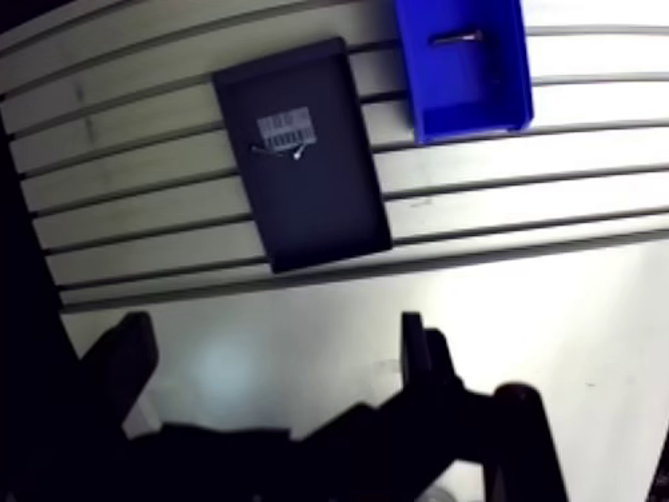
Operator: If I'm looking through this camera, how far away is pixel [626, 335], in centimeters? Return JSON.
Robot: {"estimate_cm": 53.7}
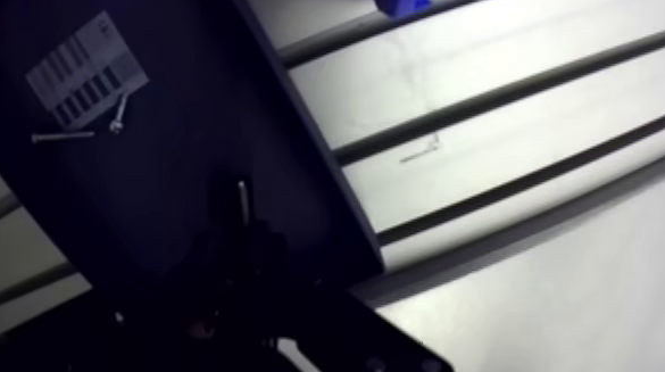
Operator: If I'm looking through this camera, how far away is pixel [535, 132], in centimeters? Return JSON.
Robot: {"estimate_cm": 19.6}
